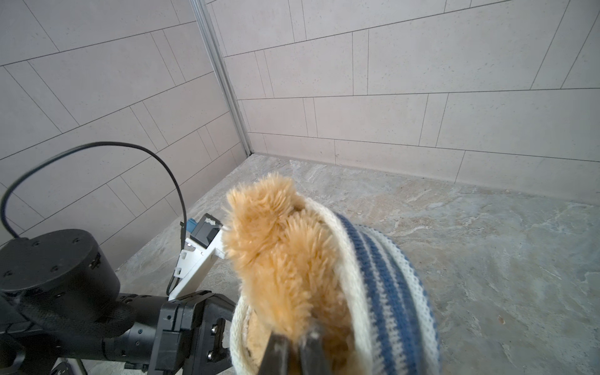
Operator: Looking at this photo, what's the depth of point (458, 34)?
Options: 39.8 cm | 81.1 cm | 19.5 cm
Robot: 39.8 cm
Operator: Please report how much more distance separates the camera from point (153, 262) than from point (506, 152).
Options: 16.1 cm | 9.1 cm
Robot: 9.1 cm
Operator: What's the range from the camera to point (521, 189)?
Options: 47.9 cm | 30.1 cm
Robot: 47.9 cm
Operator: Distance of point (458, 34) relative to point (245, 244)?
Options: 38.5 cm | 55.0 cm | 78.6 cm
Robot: 55.0 cm
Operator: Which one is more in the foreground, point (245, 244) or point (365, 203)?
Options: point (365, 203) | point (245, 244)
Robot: point (245, 244)
